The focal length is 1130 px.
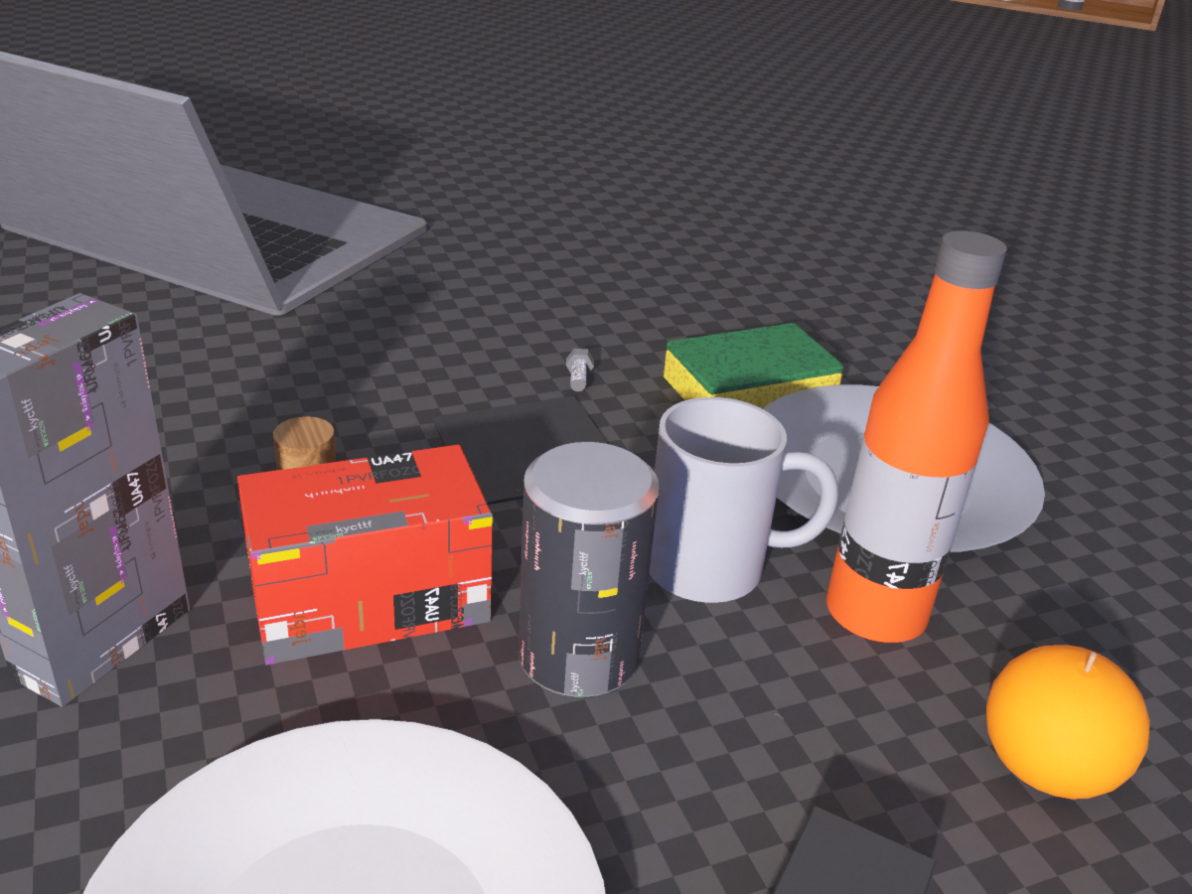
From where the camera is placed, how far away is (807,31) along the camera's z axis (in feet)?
6.147

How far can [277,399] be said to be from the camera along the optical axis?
0.814m

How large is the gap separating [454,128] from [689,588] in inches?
33.75

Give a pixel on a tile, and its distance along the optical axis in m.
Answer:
(514, 440), 0.785 m

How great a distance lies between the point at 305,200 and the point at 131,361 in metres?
0.606

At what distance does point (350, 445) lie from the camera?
0.772m

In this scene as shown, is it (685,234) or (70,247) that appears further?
(685,234)

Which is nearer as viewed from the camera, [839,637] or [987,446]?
[839,637]

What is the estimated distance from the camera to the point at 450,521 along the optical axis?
0.585 m

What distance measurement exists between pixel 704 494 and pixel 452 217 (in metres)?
0.595

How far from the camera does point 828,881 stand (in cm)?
46.5

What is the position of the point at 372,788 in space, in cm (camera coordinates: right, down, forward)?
(-10.4, 15.8, 52.1)

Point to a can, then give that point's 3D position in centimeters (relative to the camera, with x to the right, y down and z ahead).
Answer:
(585, 566), at (-0.5, 5.7, 53.7)

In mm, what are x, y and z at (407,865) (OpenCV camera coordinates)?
(-83, 184, 495)

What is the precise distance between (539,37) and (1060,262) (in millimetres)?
933

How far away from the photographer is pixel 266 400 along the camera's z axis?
31.99 inches

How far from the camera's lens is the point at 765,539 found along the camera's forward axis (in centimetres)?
65.7

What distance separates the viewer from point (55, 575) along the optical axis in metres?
0.530

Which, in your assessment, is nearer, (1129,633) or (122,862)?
(122,862)
